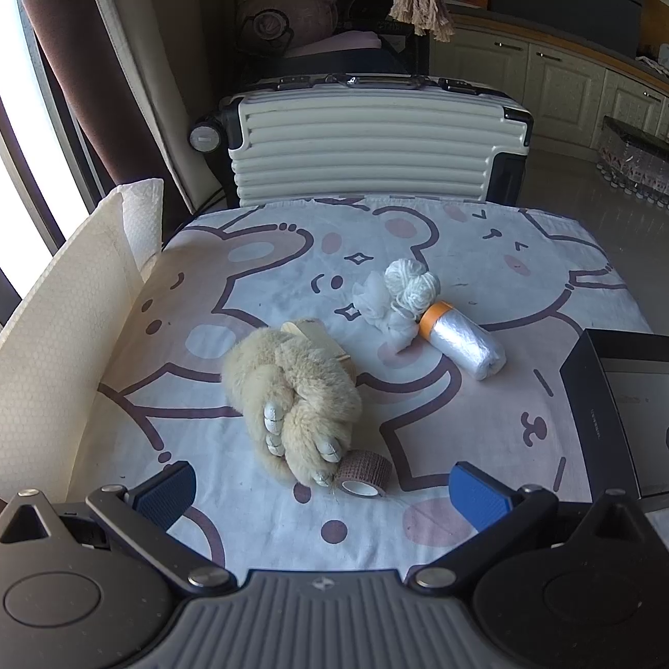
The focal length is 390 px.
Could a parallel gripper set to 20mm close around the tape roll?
No.
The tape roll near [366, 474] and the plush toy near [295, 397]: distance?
They're about 79mm apart.
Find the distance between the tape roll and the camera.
280mm from the camera.
